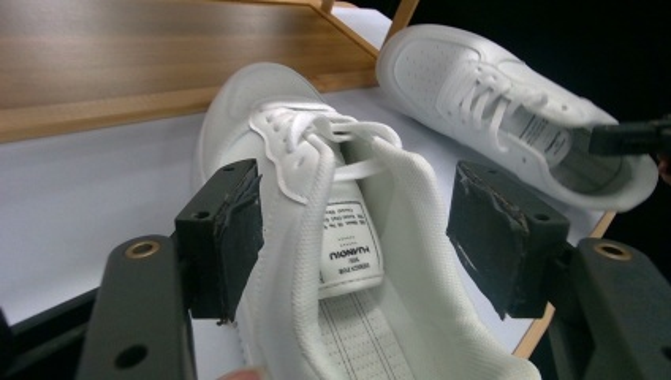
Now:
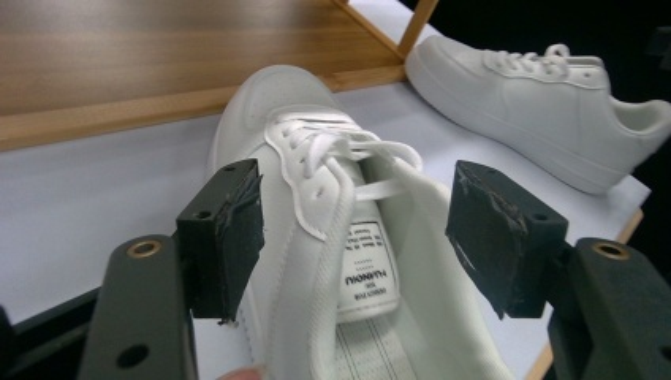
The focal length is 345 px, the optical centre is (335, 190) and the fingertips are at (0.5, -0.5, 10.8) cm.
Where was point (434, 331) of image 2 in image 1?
[417, 303]
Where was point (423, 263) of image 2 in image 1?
[404, 237]
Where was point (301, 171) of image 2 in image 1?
[284, 148]
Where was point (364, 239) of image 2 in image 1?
[347, 218]
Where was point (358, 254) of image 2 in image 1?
[341, 231]
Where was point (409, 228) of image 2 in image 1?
[390, 206]
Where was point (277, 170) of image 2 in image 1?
[261, 151]
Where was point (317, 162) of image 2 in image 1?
[298, 137]
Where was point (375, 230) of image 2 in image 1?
[358, 210]
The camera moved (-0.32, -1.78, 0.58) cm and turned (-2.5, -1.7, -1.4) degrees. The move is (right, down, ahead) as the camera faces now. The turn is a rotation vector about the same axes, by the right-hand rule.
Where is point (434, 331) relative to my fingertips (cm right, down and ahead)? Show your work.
Match in image 1: (417, 303)
Lens distortion: small
With the camera's turn undone = (417, 303) rotated by (2.5, 1.7, 1.4) degrees = (424, 289)
Parallax in y = 289 - 331 = -42 px
Pixels from centre = 289 - 190 = 99 px
Depth = (focal length * move down - pixels from centre * move ahead) / parallax = (345 * (-1.78) - 99 * 0.58) / (-42) = (-614.1 - 57.42) / (-42) = -671.52 / (-42) = 16.0 cm
Right of the camera = (x - centre x) * depth / focal length = (434 - 335) * 16.0 / 345 = 4.6 cm
Down from the camera = (y - centre y) * depth / focal length = (331 - 190) * 16.0 / 345 = 6.5 cm
From the fingertips = (right, down, depth) - fingertips = (4.6, 6.5, 16.0) - (0.5, -0.5, 10.8) = (4.1, 7.0, 5.2) cm
Between the fingers? no
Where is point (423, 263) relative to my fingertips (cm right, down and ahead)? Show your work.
Match in image 1: (404, 237)
Lens distortion: small
With the camera's turn undone = (404, 237) rotated by (2.5, 1.7, 1.4) degrees = (413, 224)
Parallax in y = 224 - 263 = -39 px
Pixels from centre = 224 - 190 = 34 px
Depth = (focal length * move down - pixels from centre * move ahead) / parallax = (345 * (-1.78) - 34 * 0.58) / (-39) = (-614.1 - 19.72) / (-39) = -633.82 / (-39) = 16.3 cm
Right of the camera = (x - centre x) * depth / focal length = (423 - 335) * 16.3 / 345 = 4.2 cm
Down from the camera = (y - centre y) * depth / focal length = (263 - 190) * 16.3 / 345 = 3.4 cm
From the fingertips = (right, down, depth) - fingertips = (4.2, 3.4, 16.3) - (0.5, -0.5, 10.8) = (3.7, 3.9, 5.5) cm
Between the fingers? no
